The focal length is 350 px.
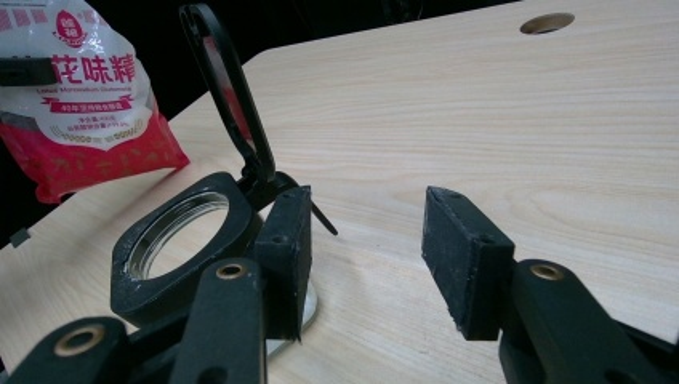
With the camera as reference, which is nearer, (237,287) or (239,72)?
(237,287)

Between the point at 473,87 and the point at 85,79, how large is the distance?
0.361m

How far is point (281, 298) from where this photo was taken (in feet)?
0.238

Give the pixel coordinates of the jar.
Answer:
[172, 248]

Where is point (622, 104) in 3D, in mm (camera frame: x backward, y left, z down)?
(-239, -196, -60)

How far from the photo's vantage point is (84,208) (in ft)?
1.508

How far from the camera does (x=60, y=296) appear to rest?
32.4cm

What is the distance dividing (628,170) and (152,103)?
1.337 feet

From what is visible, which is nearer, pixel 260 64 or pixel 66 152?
pixel 66 152

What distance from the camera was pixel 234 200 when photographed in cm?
17.2

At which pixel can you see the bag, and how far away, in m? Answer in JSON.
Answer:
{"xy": [88, 103], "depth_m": 0.328}

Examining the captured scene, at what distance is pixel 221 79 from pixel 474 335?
13.4 centimetres

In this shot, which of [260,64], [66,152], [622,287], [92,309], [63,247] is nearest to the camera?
[622,287]

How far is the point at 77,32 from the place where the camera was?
1.004 feet

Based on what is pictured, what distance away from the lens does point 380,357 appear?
0.571 feet

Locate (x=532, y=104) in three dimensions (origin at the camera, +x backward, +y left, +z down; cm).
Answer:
(-27.5, -15.4, -6.9)

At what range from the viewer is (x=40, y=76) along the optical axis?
302 mm

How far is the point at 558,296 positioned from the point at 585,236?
0.150 meters

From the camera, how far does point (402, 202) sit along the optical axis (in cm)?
24.8
